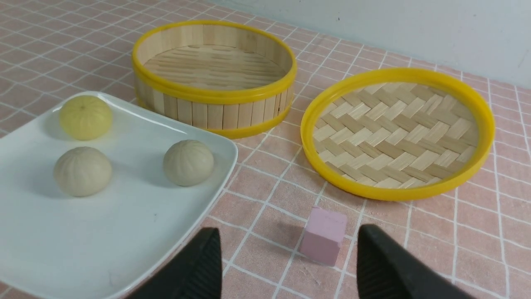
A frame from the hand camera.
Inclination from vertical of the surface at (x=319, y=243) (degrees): 2 degrees
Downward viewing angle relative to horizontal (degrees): 38 degrees
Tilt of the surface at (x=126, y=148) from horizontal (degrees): 1 degree
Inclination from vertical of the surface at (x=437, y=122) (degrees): 57 degrees
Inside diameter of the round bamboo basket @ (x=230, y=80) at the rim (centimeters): 21.3 cm
